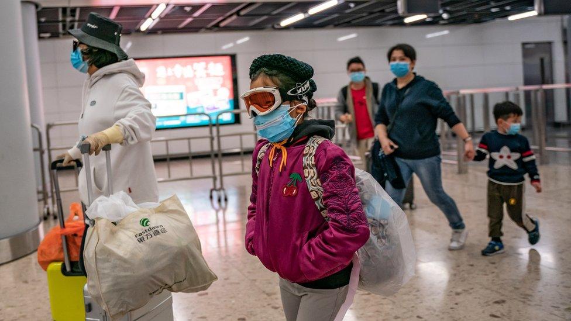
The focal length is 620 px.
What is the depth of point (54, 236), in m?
3.492
